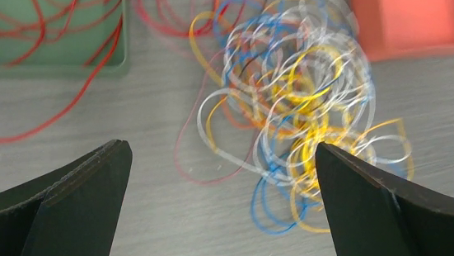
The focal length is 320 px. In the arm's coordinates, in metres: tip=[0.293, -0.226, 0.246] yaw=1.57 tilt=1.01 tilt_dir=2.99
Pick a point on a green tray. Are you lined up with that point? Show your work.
Green tray: pixel (63, 58)
Spot straight below the gripper: (178, 149)
Offset right in the picture ≈ -0.130 m
Offset up in the picture ≈ 0.101 m
Picture right, in the arm's axes = (cos(yaw), sin(yaw)) = (cos(1.57), sin(1.57)) = (0.001, 1.000)
Picture up, in the arm's axes = (-sin(yaw), cos(yaw)) = (-1.000, 0.001)
Move = offset right × picture right + offset up × picture up = -0.130 × (0.001, 1.000) + 0.101 × (-1.000, 0.001) = (-0.101, -0.130) m
Goal = tip + move = (0.293, -0.226) + (-0.101, -0.130) = (0.192, -0.356) m
Length of the move = √((-0.101)² + (-0.130)²) = 0.165 m
Lined up (within 0.02 m)? 0.165 ≥ 0.02, so no
